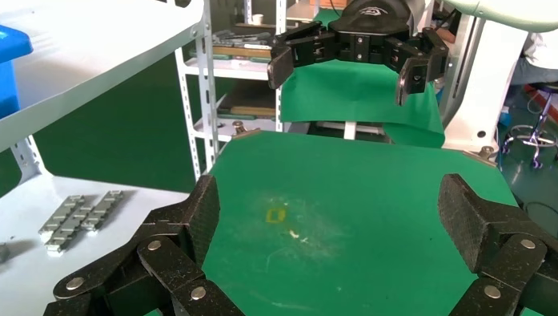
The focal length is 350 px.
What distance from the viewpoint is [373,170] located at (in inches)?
27.23

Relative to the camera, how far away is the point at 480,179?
0.678m

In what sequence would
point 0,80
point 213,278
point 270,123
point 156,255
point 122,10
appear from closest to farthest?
point 156,255 → point 0,80 → point 213,278 → point 122,10 → point 270,123

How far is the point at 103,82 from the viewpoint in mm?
419

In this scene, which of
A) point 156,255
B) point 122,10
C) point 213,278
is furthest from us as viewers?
point 122,10

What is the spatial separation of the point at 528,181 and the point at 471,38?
3.886 ft

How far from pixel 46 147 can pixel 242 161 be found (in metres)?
2.063

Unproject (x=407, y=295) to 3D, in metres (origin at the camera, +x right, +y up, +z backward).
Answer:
(0.172, -0.183, -0.448)

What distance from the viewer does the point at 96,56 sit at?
46.9cm

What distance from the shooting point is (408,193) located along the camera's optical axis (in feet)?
2.068

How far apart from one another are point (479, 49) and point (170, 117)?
2035 millimetres

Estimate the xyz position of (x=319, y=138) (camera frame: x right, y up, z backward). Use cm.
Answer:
(9.6, 4.5, -80.0)

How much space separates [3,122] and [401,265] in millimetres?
482

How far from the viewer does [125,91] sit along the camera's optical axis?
117.64 inches

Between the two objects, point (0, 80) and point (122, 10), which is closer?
point (0, 80)

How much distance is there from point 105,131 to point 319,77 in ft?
5.754

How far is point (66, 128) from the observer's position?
2448mm

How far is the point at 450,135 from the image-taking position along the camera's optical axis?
1.694 metres

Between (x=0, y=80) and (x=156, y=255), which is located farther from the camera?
(x=0, y=80)

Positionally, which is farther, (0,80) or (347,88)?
(347,88)

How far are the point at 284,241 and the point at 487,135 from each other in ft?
5.012

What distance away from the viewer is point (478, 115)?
5.255 feet

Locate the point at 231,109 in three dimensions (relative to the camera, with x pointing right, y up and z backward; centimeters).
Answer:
(-23.5, 24.5, -179.5)
